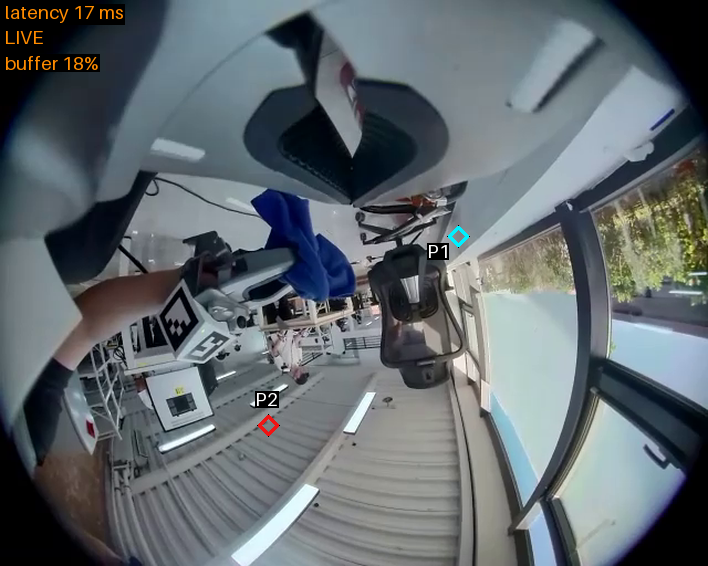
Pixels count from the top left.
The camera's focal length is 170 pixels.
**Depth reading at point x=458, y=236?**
41.9in

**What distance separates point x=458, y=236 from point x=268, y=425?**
178.4in

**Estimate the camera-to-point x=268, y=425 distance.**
106.2in

